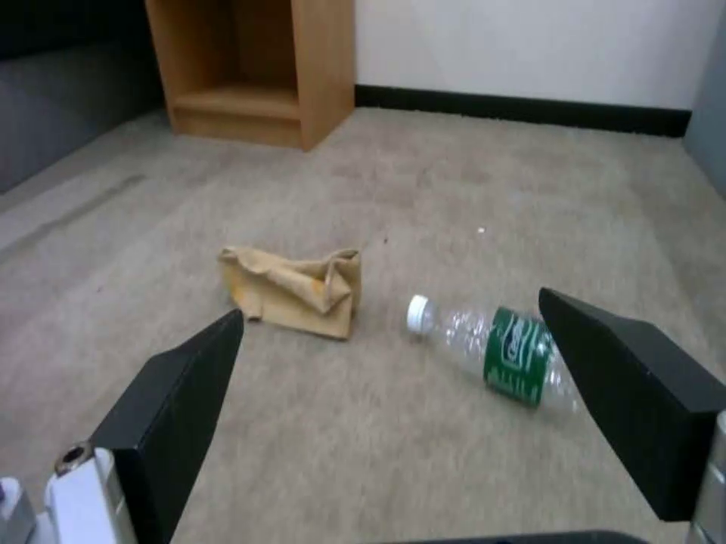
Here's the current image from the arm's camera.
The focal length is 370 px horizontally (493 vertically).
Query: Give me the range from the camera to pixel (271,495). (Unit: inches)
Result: About 12.1 in
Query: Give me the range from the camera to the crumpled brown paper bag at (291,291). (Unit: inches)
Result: About 16.9 in
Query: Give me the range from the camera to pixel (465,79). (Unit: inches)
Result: About 38.8 in
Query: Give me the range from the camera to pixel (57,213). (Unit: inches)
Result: About 26.3 in
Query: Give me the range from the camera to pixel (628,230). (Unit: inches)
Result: About 23.1 in
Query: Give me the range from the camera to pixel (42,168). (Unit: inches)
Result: About 31.9 in
